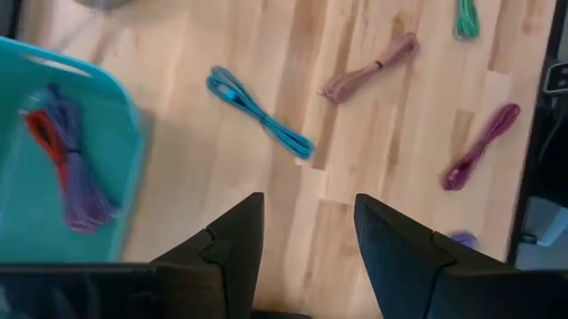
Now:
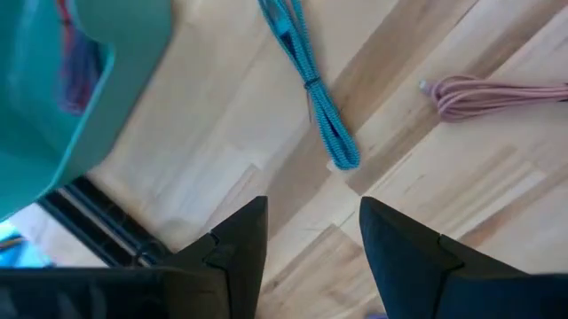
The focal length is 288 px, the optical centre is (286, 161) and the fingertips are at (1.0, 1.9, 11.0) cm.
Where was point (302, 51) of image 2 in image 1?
[250, 103]
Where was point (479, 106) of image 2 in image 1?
[352, 86]
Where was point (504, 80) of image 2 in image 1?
[354, 68]
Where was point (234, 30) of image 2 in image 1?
[197, 109]
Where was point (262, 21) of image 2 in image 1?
[213, 97]
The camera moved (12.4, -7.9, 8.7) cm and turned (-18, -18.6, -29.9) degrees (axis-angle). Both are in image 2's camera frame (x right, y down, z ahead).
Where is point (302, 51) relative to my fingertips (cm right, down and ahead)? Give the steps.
In image 1: (250, 103)
Lens distortion: small
With the camera's turn undone = (250, 103) rotated by (18, 18.6, 29.9) degrees = (408, 13)
Parallax in x = 408 − 302 = 106 px
Pixels from centre = 408 − 286 = 122 px
Depth = (focal length × move right − pixels from centre × move ahead) / parallax = (288 × 12.4 − 122 × 8.7) / 106 = (3571.2 − 1061.4) / 106 = 2509.8 / 106 = 23.7 cm
Right of the camera = (x − centre x) × depth / focal length = (302 − 286) × 23.7 / 288 = 1.3 cm
Down from the camera = (y − centre y) × depth / focal length = (51 − 161) × 23.7 / 288 = -9.1 cm
From the fingertips = (right, down, depth) − fingertips = (1.3, -9.1, 23.7) − (1.0, 1.9, 11.0) = (0.3, -11.0, 12.7) cm
Would closing now pinch that exact spot? no
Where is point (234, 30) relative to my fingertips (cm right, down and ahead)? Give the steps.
In image 1: (197, 109)
Lens distortion: small
With the camera's turn undone = (197, 109) rotated by (18, 18.6, 29.9) degrees = (351, -5)
Parallax in x = 351 − 234 = 117 px
Pixels from centre = 351 − 286 = 65 px
Depth = (focal length × move right − pixels from centre × move ahead) / parallax = (288 × 12.4 − 65 × 8.7) / 117 = (3571.2 − 565.5) / 117 = 3005.7 / 117 = 25.7 cm
Right of the camera ≈ -4.6 cm
Down from the camera ≈ -11.8 cm
From the fingertips = (right, down, depth) − fingertips = (-4.6, -11.8, 25.7) − (1.0, 1.9, 11.0) = (-5.6, -13.7, 14.7) cm
Would closing now pinch that exact spot? no
